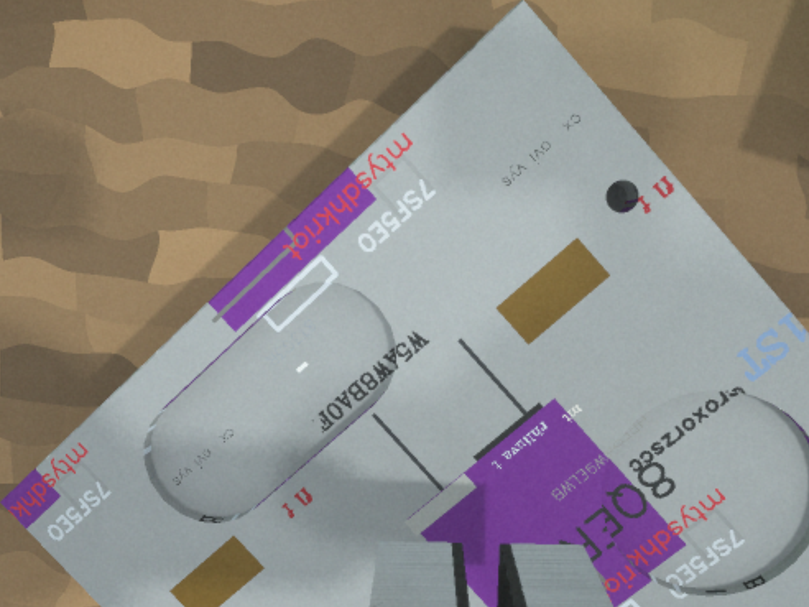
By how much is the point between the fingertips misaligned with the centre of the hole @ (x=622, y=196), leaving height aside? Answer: 8 centimeters
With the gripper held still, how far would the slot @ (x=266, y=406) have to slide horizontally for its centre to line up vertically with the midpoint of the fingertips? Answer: 5 centimeters
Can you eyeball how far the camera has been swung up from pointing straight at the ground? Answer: 9 deg
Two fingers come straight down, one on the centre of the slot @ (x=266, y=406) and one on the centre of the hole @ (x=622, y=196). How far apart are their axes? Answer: 9 centimeters
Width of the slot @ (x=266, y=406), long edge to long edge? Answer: 3 centimeters
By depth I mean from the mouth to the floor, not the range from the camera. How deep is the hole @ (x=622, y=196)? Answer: 1 centimeter
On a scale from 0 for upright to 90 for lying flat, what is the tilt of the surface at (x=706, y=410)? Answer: 90 deg
